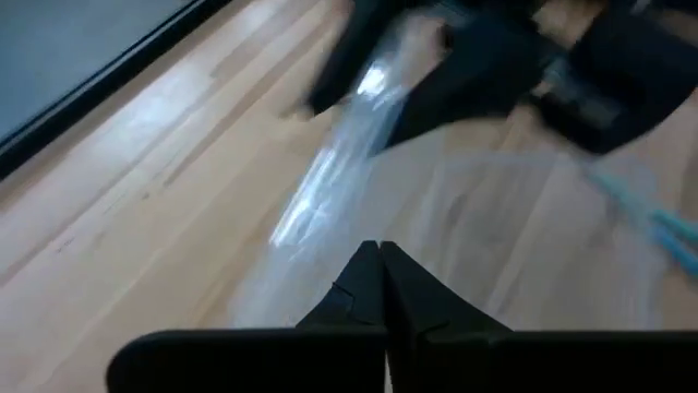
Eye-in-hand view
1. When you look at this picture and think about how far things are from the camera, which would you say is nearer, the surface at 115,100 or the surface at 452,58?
the surface at 452,58
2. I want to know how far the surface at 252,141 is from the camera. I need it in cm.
around 32.2 cm
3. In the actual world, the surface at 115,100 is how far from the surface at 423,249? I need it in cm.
around 34.0 cm
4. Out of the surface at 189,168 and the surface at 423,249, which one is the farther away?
the surface at 189,168
